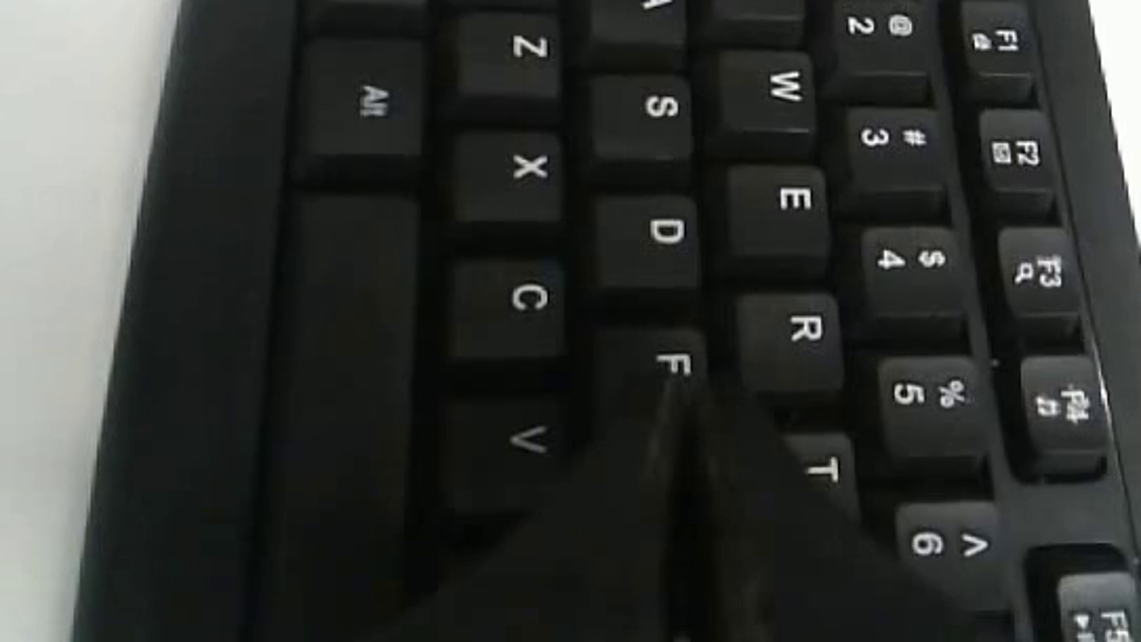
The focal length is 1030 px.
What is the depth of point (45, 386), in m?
0.140
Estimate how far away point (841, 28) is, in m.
0.158
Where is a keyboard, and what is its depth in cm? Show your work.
Location: (586, 81)
Endpoints: (135, 255), (1137, 255)
Span in the image = 1137 - 135 = 1002 px
True span ≈ 14.1 cm
Depth = focal length × true span / span in the image = 1030 × 14.1 / 1002 = 14.5 cm
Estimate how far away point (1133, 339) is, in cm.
15.1
